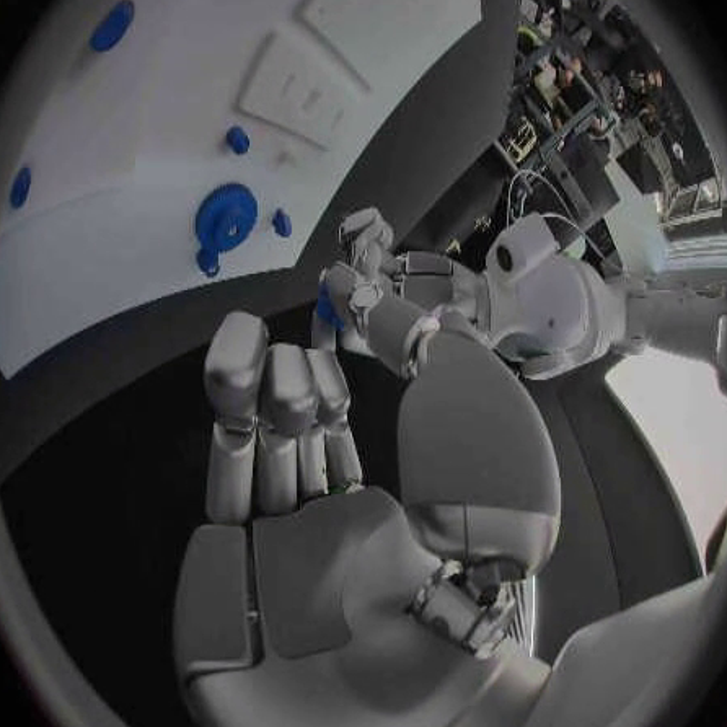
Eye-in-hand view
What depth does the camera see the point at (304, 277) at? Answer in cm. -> 41 cm
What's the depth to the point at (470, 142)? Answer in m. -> 0.37 m
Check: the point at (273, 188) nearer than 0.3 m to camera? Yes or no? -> yes
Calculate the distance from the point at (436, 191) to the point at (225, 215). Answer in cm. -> 55 cm
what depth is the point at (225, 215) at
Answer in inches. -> 6 in
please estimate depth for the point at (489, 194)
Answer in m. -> 1.18 m
